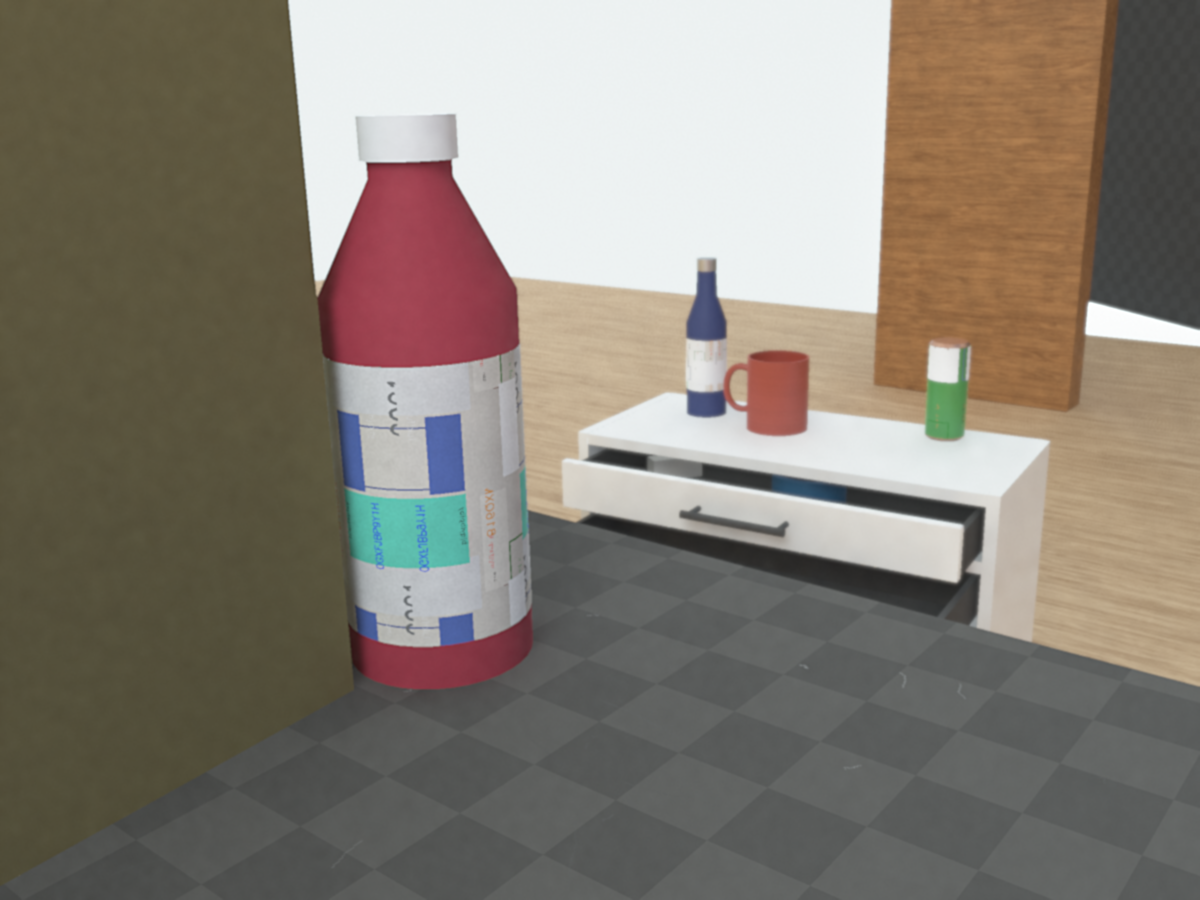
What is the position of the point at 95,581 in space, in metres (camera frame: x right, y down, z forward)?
(-0.125, 0.033, 0.289)

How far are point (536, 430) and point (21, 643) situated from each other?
3.04m

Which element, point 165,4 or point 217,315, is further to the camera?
point 217,315

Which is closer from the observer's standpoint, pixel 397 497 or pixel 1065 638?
pixel 397 497

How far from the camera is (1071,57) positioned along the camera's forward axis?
311.6cm

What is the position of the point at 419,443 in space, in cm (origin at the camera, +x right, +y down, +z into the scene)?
(-5.4, -0.2, 34.6)

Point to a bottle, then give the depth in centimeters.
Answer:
(426,420), 34.4 centimeters

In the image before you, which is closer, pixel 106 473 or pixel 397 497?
pixel 106 473

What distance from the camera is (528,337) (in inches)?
181.21

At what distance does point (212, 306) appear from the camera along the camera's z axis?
0.31m

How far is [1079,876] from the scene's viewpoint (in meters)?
0.27

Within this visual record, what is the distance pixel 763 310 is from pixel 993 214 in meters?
1.76

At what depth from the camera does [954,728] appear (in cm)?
33.9

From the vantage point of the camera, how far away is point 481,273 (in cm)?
34.6

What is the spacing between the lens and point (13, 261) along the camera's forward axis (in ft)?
0.85

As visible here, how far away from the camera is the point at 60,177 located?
267 millimetres

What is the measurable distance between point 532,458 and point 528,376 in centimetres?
94.6

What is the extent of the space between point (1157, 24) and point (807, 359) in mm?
3744
